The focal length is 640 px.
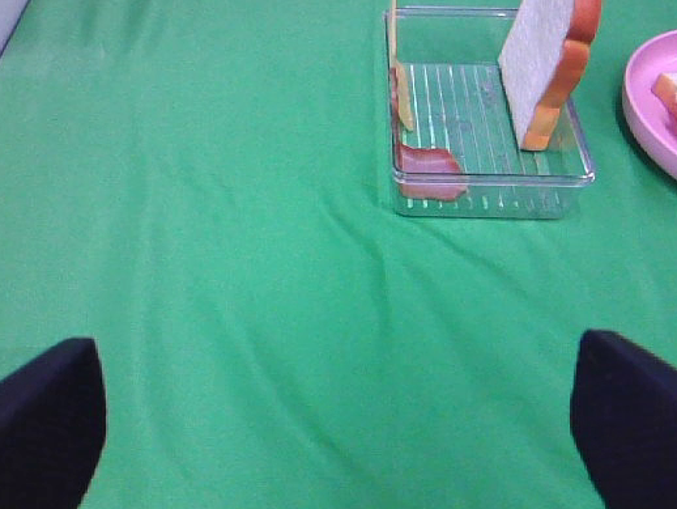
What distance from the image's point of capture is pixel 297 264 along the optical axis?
434 mm

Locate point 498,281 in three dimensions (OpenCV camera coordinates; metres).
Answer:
(0.106, 0.018, 0.431)

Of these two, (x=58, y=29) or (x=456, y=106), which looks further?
(x=58, y=29)

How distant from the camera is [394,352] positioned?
39.9 cm

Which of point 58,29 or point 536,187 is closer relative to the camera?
point 536,187

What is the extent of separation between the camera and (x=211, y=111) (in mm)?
518

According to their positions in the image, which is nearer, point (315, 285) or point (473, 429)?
point (473, 429)

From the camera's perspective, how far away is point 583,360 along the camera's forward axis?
0.390 ft

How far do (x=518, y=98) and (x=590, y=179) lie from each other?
0.361ft

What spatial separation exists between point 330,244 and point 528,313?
0.138 m

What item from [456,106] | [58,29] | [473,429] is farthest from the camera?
[58,29]

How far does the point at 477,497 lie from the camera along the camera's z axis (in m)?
0.352

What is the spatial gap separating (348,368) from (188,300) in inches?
4.38

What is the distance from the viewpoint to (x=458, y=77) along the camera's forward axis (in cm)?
55.0

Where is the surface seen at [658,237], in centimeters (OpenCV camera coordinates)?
(22.4, -1.2, 45.6)

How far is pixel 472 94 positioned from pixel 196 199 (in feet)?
0.808

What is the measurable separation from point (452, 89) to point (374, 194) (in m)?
0.137

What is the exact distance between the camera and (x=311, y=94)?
1.753ft

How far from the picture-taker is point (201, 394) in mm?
380

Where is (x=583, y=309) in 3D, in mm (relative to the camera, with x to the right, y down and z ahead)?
(157, 35, 420)

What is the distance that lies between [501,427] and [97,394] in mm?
298

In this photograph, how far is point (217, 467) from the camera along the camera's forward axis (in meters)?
0.358

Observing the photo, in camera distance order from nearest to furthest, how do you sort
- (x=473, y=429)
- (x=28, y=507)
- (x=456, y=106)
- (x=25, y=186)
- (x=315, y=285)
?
(x=28, y=507)
(x=473, y=429)
(x=315, y=285)
(x=25, y=186)
(x=456, y=106)
